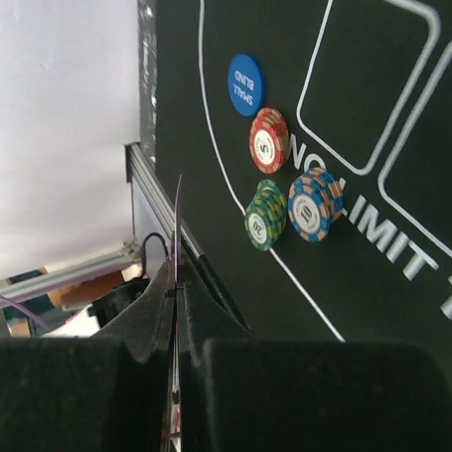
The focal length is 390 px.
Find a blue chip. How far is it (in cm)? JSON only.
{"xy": [245, 81], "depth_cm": 31.3}
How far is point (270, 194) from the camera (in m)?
0.319
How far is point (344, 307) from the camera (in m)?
0.283
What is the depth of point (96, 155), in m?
0.708
